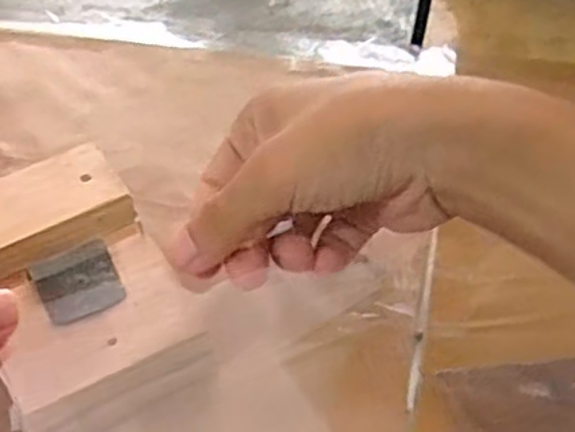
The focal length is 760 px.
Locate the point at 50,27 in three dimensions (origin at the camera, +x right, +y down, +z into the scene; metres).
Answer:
(-0.170, -0.135, 0.537)

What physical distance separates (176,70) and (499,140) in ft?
0.904

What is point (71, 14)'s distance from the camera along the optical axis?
0.551 m

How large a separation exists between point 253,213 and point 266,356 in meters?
0.073

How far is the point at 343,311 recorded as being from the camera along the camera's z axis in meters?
0.340

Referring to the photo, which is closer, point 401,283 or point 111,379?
point 111,379

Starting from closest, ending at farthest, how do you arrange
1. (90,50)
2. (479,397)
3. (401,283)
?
(479,397)
(401,283)
(90,50)

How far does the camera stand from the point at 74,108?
0.456 m

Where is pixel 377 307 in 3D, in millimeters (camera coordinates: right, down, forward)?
(40, 41, 342)

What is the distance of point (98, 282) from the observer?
314mm

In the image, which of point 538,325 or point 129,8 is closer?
point 538,325

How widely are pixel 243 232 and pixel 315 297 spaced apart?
0.232ft

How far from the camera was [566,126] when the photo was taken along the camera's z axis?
0.246 metres

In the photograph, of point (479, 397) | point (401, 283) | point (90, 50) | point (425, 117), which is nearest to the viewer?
point (425, 117)

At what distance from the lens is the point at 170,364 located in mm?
298

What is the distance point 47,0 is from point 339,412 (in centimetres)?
40.8

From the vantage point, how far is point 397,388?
31.5 centimetres

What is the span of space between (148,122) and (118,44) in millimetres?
92

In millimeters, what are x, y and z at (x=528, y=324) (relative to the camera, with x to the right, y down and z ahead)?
(104, 46, 330)

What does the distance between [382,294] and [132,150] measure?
0.565 feet

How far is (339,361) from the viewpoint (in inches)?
12.69

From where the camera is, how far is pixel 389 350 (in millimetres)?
326

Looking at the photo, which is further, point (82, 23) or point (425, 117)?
point (82, 23)
